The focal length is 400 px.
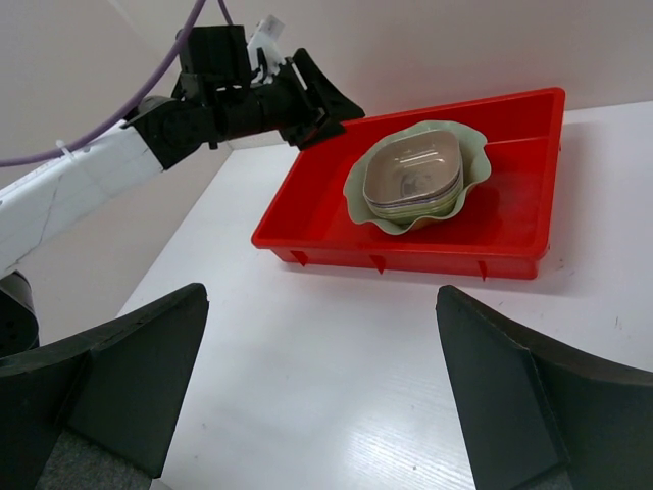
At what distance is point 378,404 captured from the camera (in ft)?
1.55

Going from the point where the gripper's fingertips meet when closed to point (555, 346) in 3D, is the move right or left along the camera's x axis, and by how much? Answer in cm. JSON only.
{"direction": "right", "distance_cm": 5.5}

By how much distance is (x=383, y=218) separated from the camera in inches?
23.05

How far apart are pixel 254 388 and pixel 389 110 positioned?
0.54 meters

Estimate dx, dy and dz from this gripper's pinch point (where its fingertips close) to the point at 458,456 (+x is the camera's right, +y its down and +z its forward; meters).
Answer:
(0.130, 0.198, 0.252)

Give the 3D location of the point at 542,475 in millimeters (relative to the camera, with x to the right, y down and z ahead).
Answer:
(39, 44, 75)

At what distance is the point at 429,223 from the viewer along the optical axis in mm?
591

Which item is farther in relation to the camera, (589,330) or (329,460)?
(329,460)

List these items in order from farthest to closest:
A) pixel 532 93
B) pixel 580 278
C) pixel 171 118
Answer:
pixel 532 93
pixel 580 278
pixel 171 118

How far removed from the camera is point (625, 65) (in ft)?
1.77

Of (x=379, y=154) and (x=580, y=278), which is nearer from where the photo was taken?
(x=580, y=278)

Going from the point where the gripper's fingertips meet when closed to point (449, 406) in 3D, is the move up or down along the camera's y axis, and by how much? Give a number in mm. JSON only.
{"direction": "down", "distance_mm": 160}

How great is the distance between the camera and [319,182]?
30.26 inches

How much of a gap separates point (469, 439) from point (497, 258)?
0.35m

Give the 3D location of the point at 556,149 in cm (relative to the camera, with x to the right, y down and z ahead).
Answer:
(27.0, -11.3, 48.4)

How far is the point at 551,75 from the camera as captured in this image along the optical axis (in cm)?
58.6

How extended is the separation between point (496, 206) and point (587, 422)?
21.57 inches

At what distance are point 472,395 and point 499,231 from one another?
473 mm

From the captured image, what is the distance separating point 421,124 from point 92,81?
0.65m

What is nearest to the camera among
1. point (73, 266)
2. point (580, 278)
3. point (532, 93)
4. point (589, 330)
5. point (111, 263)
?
point (589, 330)

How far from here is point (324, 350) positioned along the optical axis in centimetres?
55.2

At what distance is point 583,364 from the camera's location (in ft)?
0.24

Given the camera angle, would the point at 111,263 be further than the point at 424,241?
Yes

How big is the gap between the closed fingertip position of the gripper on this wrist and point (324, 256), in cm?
46.1

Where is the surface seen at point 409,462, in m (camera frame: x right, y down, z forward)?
(0.078, 0.232, 0.418)

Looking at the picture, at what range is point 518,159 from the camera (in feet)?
1.98

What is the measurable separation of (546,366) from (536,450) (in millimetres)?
16
